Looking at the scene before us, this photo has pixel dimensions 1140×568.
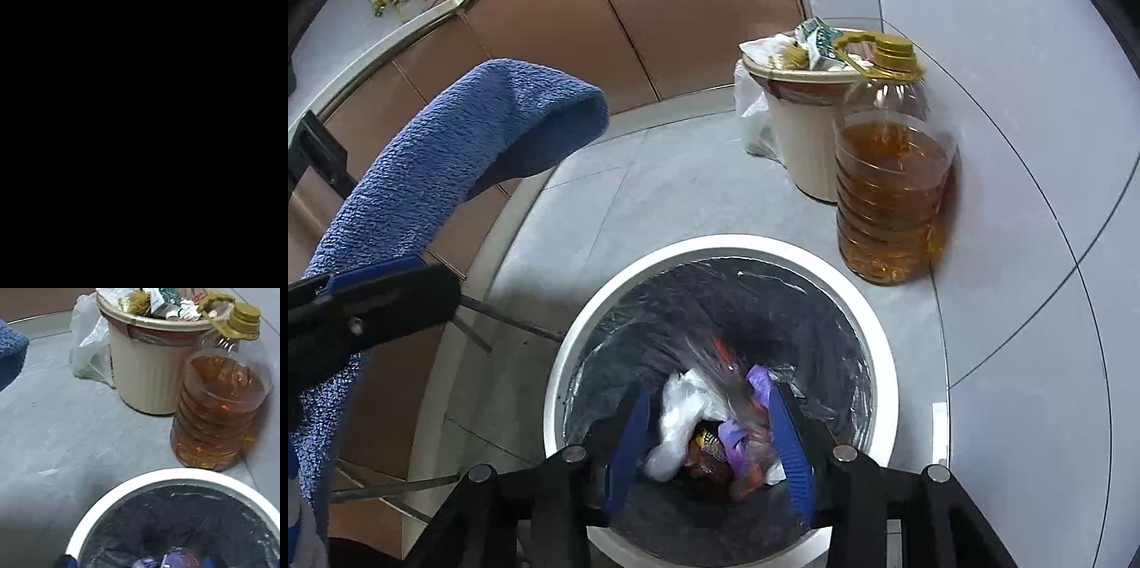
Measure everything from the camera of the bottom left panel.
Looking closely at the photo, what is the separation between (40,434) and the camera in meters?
0.68

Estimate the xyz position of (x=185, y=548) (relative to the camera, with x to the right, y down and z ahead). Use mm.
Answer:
(69, 179, 408)

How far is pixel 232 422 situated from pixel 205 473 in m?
0.21

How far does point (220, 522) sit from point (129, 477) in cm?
29.6

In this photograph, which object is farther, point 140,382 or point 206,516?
point 140,382

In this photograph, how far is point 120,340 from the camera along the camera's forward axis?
0.57m

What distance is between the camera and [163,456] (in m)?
0.65

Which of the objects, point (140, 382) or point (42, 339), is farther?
point (42, 339)

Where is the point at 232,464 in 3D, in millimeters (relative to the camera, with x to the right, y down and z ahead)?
(208, 77, 635)

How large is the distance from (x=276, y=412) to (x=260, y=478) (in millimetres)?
159

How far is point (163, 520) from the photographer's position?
35.7 cm

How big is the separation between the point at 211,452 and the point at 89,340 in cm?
39.0

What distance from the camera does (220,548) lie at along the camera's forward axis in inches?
14.39

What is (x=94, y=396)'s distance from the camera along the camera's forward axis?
0.76 metres

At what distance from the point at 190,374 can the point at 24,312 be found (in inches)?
24.74

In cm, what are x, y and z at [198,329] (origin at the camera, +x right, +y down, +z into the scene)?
(9.9, -17.3, 48.0)

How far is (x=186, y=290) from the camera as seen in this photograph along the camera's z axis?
0.63 metres

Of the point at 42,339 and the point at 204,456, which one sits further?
the point at 42,339

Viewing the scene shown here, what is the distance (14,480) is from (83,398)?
0.909 ft

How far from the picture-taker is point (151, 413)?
721 mm

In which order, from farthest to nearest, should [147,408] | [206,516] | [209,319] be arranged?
[147,408], [209,319], [206,516]

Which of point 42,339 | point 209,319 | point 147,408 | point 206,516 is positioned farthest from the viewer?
point 42,339

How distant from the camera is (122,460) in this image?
25.10 inches
